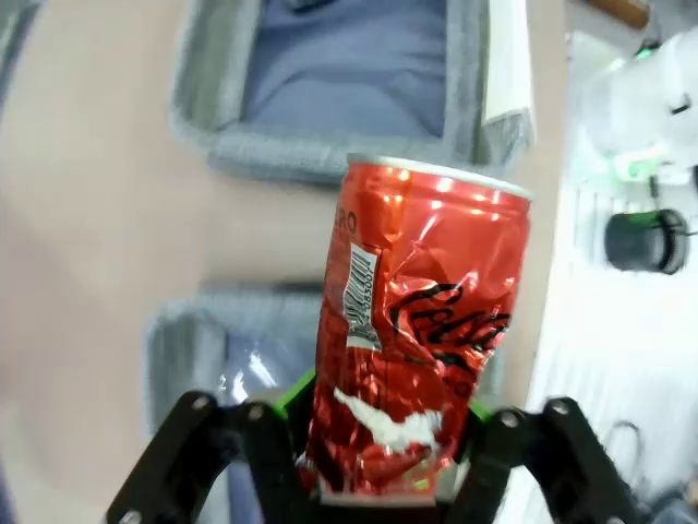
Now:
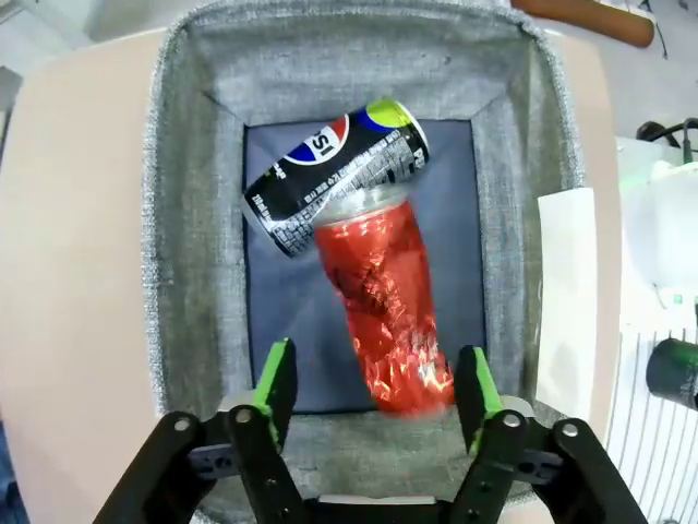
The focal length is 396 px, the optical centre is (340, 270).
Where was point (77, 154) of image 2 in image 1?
out of view
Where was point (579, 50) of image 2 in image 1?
out of view
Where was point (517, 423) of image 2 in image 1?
on the gripper
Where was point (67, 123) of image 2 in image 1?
out of view
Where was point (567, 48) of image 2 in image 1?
out of view
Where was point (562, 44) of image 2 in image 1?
out of view
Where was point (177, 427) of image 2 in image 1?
on the gripper
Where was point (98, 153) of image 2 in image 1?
out of view
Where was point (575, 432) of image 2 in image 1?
on the gripper
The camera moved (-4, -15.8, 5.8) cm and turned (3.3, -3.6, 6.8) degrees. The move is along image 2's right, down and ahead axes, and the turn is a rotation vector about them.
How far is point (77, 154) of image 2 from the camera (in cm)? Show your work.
In image 1: out of view, so can't triangulate
Depth: about 26.6 cm
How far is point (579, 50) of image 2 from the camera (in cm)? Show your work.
In image 1: out of view, so can't triangulate
Depth: about 29.2 cm
